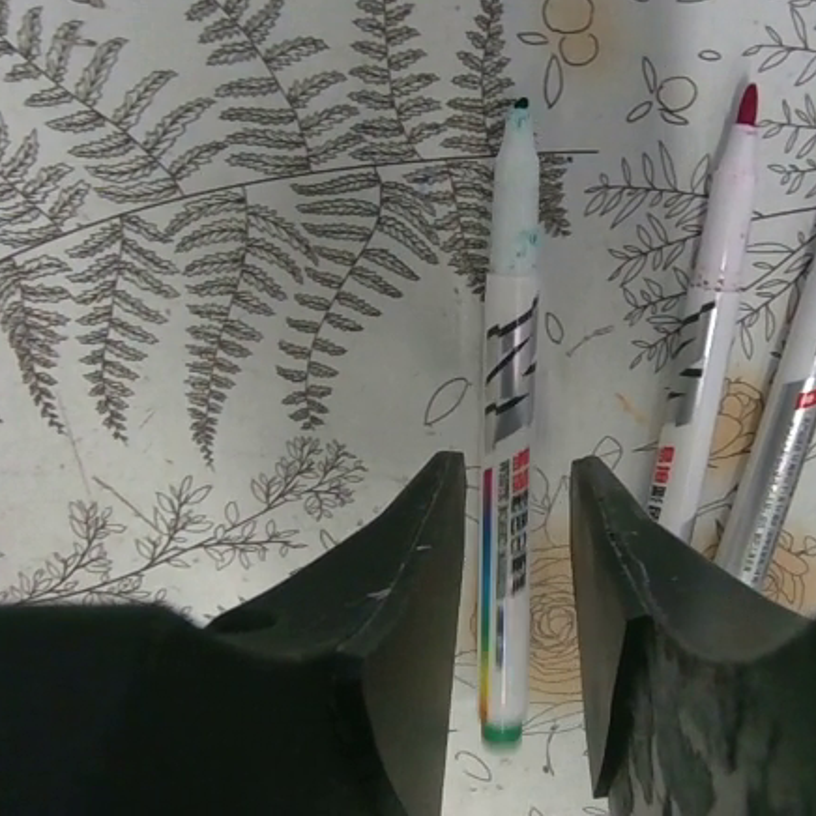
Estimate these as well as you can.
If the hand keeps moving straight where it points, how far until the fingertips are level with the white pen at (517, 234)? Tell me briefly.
Approx. 32mm.

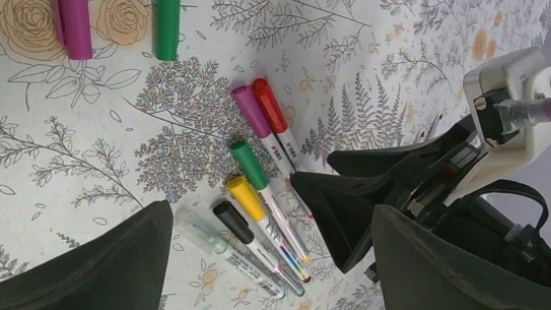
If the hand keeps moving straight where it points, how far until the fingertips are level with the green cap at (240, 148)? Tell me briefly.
Approx. 108mm.

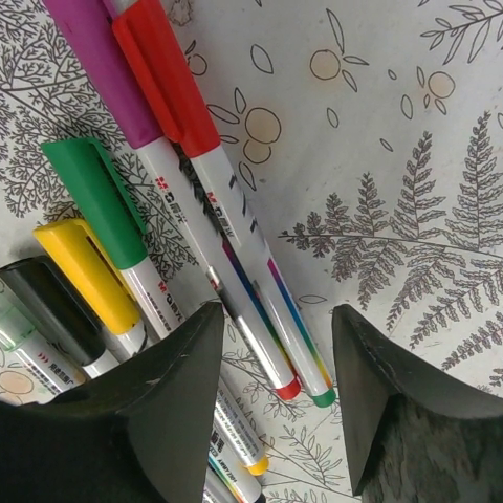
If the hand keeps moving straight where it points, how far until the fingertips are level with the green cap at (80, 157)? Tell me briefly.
Approx. 20mm.

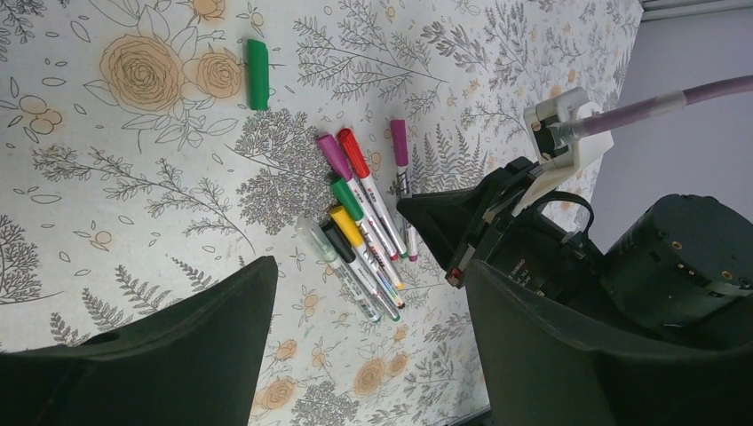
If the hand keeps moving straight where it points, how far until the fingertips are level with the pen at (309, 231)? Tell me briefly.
Approx. 99mm.

